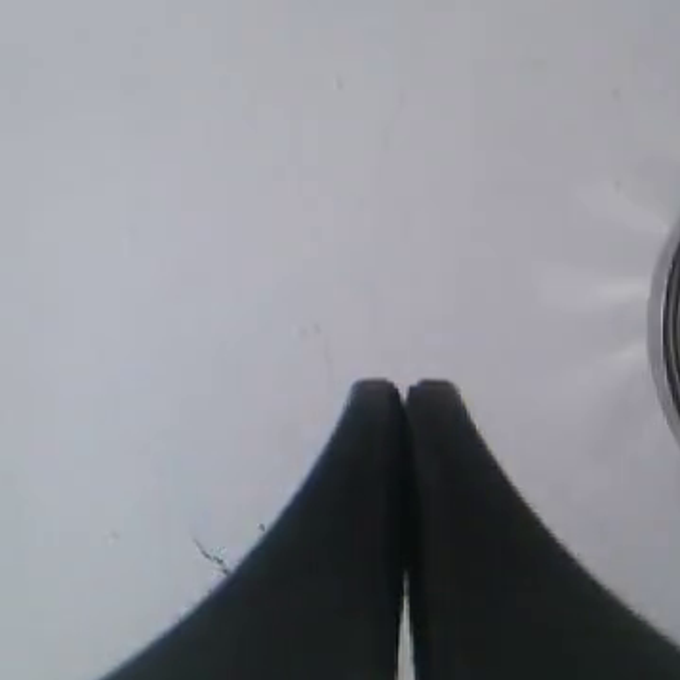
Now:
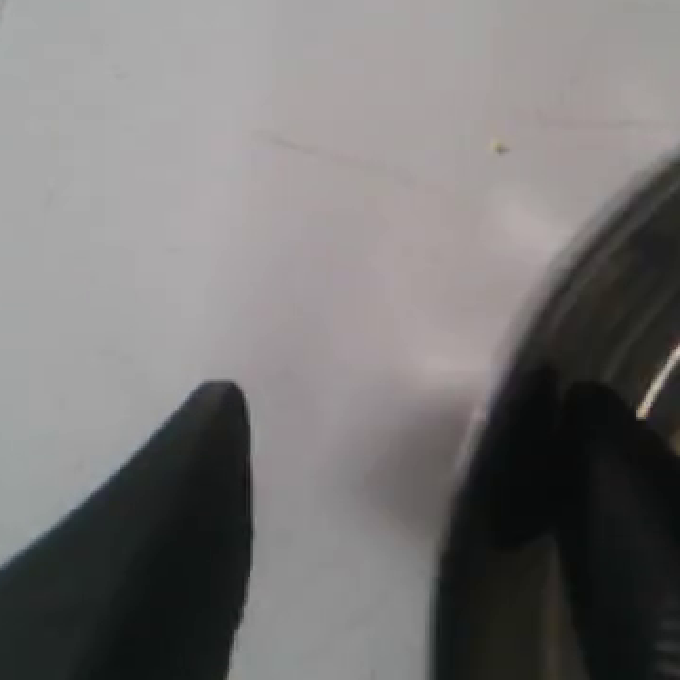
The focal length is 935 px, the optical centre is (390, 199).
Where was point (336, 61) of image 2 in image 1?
[532, 160]
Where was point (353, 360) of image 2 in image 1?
[552, 314]
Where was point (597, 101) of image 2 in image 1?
[679, 170]
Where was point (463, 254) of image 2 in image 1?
[609, 256]
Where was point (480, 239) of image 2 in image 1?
[618, 248]
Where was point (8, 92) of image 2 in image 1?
[378, 186]
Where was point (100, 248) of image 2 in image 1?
[422, 258]
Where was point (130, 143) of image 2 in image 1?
[434, 207]
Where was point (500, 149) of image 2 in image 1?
[625, 199]
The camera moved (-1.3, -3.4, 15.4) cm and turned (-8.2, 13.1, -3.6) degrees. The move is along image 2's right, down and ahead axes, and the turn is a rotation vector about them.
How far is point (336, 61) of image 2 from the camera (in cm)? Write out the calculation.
In image 1: (532, 160)
Lens distortion: small
Without the rotation = (532, 160) rotated by (8.2, -13.1, 3.6) degrees = (324, 27)
Shift in y = 27 − 61 = -34 px
Pixels from centre = 27 − 199 = -172 px
Depth = (focal length × move down − pixels from centre × move ahead) / shift = (935 × (-3.4) − (-172) × 15.4) / (-34) = (-3179 − (-2648.8)) / (-34) = -530.2 / (-34) = 15.6 cm
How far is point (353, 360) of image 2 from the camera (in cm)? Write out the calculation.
In image 1: (552, 314)
Lens distortion: small
Without the rotation = (552, 314) rotated by (8.2, -13.1, 3.6) degrees = (333, 182)
Shift in y = 182 − 360 = -178 px
Pixels from centre = 182 − 199 = -17 px
Depth = (focal length × move down − pixels from centre × move ahead) / shift = (935 × (-3.4) − (-17) × 15.4) / (-178) = (-3179 − (-261.8)) / (-178) = -2917.2 / (-178) = 16.4 cm
